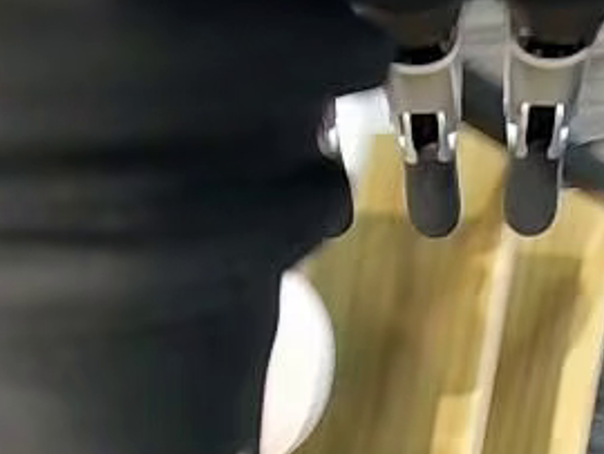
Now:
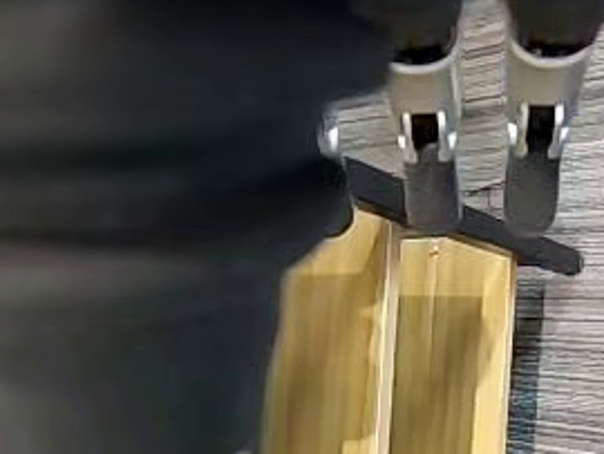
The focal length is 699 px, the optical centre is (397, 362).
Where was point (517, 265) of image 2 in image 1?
out of view
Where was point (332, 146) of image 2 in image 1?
on the gripper
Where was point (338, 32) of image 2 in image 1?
on the gripper
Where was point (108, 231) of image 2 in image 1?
on the gripper
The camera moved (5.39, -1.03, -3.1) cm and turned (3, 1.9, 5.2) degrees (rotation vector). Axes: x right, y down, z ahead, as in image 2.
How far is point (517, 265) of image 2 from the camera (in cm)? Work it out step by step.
Same point in image 1: out of view, so can't triangulate
Depth by eye ~ 66.3 cm
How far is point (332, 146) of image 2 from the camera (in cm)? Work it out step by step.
Same point in image 1: it moves with the camera, so can't triangulate
Depth by eye ~ 6.5 cm
